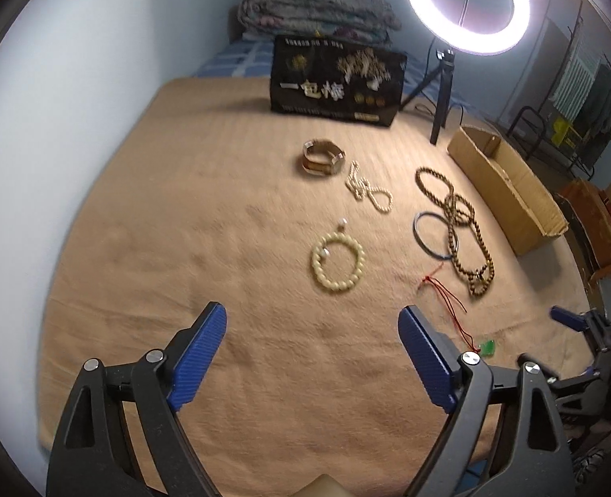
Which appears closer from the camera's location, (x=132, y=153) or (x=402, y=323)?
(x=402, y=323)

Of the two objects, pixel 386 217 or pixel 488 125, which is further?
pixel 488 125

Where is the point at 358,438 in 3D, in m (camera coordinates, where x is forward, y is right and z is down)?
(0.164, 0.045, 0.166)

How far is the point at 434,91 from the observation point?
66.2cm

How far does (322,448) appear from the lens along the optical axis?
157 millimetres

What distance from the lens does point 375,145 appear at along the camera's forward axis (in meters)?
0.373

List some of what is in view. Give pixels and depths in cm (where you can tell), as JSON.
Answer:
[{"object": "long brown bead necklace", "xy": [464, 232]}, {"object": "brown band bracelet", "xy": [322, 161]}, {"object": "white pearl strand", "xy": [369, 187]}, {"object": "black printed bag", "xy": [336, 82], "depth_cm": 35.5}, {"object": "folded quilt", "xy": [312, 12]}, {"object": "tan blanket", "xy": [157, 236], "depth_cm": 24.2}]

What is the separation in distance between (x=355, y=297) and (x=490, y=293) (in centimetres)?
18.8

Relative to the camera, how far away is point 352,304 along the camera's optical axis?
0.229m

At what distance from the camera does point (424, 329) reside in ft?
0.284

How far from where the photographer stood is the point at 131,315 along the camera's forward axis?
0.194 metres

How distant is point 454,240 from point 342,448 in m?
0.276

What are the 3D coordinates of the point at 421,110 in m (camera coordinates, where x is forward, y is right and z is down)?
(0.495, 0.291, -0.343)

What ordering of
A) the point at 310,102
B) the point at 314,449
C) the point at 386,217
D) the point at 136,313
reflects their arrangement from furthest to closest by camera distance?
the point at 310,102 → the point at 386,217 → the point at 136,313 → the point at 314,449

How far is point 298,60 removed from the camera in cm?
32.6

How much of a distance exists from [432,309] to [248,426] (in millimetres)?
211

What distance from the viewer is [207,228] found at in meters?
0.254

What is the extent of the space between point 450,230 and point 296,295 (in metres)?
0.210
